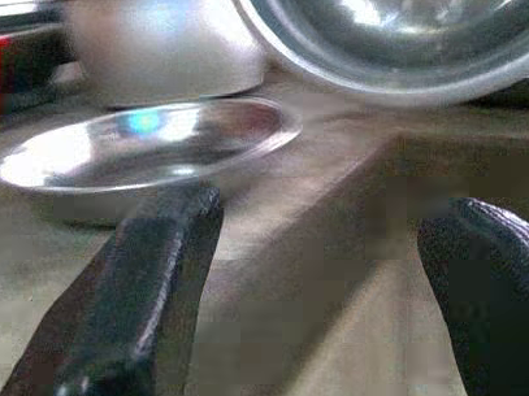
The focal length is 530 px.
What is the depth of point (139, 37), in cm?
45.4
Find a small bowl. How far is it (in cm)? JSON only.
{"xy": [87, 172], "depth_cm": 31.1}
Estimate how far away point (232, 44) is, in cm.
48.8
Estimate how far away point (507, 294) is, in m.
0.070
